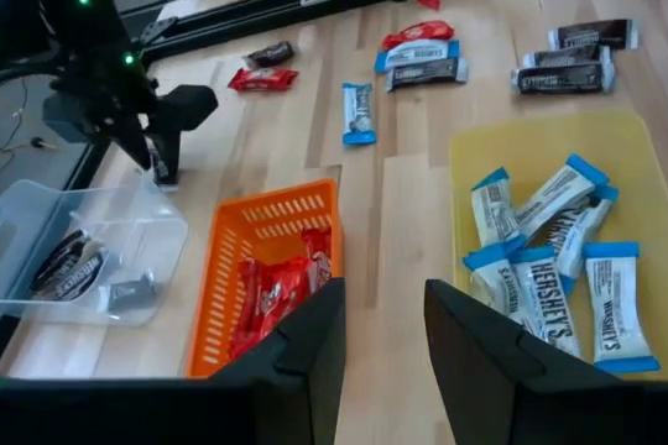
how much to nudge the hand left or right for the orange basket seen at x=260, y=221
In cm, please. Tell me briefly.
Looks like 9.2 cm left.
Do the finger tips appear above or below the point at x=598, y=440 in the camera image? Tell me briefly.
In the camera image, the finger tips are above the point at x=598, y=440.
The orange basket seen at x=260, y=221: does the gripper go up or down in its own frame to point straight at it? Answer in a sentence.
Move the gripper down.
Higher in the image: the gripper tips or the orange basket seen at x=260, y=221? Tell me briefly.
The orange basket seen at x=260, y=221 is higher in the image.
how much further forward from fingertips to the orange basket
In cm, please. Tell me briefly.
Looks like 24.8 cm.
